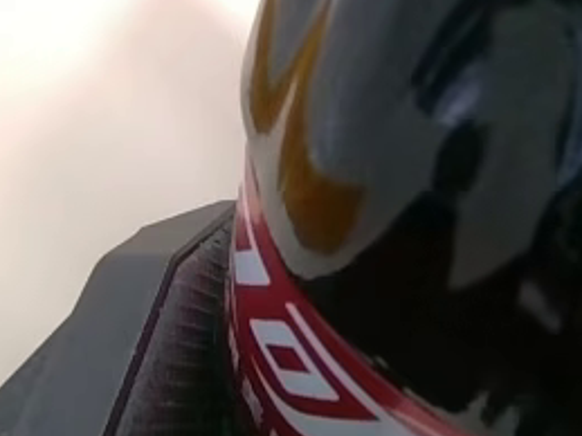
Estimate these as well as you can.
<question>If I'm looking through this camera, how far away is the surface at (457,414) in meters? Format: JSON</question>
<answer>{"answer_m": 0.057}</answer>
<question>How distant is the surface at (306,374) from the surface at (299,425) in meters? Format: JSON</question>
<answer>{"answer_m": 0.005}</answer>
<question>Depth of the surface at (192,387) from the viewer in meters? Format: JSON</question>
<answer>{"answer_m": 0.076}</answer>
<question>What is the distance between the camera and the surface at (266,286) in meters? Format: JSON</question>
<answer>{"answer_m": 0.064}</answer>
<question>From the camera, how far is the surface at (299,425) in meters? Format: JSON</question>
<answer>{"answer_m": 0.065}</answer>
